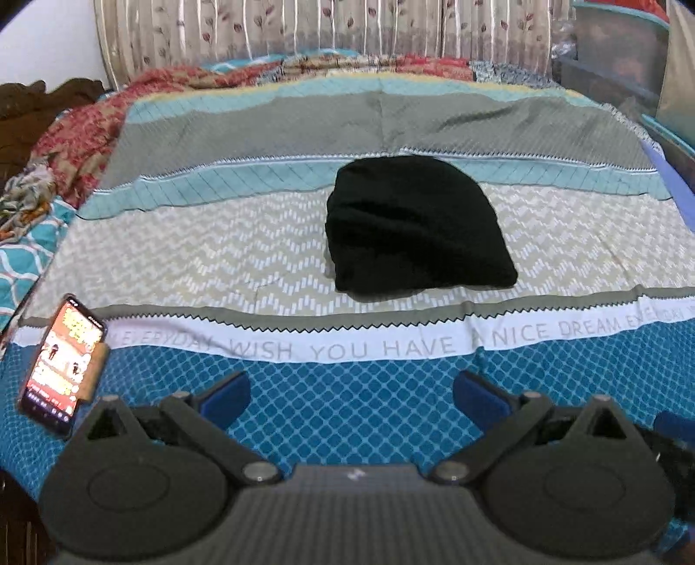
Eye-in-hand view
1. how much farther is pixel (173, 243) compared to pixel (478, 371)
a. 6 inches
b. 4 inches
a
2. camera to pixel (203, 227) longer than camera to pixel (402, 353)?
a. Yes
b. No
a
3. What's the distance from my viewpoint to pixel (405, 259)?
a. 6 inches
b. 12 inches
b
4. depth from camera for pixel (167, 364)
a. 3 inches
b. 5 inches
c. 11 inches
c
5. I need the actual distance from pixel (173, 243) to pixel (402, 353), not the on-screen one.
a. 8 inches
b. 24 inches
c. 14 inches
c
